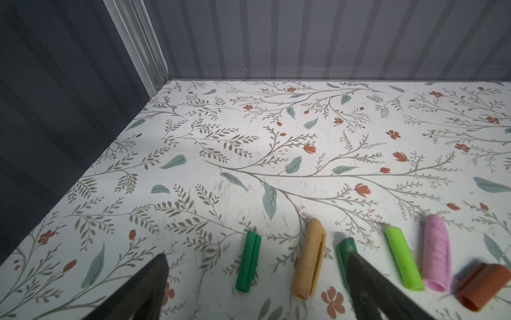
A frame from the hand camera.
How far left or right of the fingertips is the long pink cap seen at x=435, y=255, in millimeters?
right 138mm
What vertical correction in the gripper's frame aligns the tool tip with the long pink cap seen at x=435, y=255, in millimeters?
down 34mm
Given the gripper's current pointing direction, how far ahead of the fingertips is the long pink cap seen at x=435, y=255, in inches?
about 1.1in
